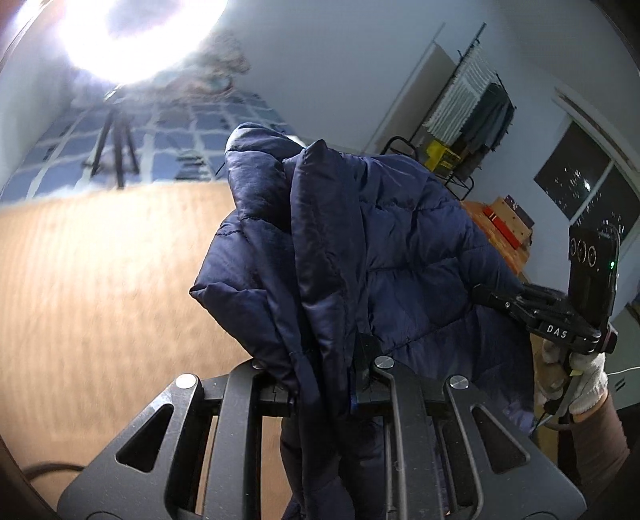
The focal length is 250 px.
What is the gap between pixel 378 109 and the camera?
1822 mm

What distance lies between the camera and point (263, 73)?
1165 mm

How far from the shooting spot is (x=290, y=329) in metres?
0.077

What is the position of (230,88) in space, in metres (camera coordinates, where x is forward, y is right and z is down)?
(0.808, -0.377, -0.680)

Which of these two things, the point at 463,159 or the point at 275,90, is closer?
the point at 275,90

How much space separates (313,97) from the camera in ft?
4.849

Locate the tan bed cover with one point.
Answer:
(100,280)

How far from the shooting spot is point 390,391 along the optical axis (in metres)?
0.064

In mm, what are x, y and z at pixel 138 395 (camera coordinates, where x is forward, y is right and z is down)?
(168, -190, 149)

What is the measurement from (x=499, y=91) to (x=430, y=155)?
1008mm

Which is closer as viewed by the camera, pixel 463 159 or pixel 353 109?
pixel 353 109

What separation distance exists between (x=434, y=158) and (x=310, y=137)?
116.5 centimetres

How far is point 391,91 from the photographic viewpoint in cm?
170.8

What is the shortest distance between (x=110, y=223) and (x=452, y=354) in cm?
47.2

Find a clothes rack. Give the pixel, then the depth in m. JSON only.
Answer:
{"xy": [476, 108], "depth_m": 1.636}

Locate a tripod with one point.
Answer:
(116, 152)

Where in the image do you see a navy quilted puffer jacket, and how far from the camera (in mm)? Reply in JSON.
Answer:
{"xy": [400, 248], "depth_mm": 188}

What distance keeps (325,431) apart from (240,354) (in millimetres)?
221

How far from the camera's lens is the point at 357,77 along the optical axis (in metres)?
1.486

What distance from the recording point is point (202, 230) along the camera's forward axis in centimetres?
36.5
